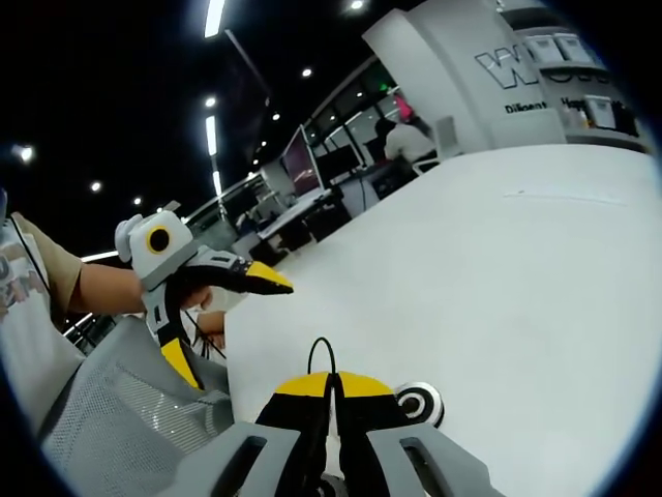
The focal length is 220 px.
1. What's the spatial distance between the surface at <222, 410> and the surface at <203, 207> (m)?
approximately 4.853 m
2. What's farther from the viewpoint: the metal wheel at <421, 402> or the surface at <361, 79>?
the surface at <361, 79>
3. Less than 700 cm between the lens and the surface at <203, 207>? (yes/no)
yes
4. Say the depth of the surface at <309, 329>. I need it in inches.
approximately 11.4 in
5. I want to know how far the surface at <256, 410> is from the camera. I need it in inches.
approximately 7.6 in
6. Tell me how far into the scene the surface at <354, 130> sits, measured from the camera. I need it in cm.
approximately 332.8 cm
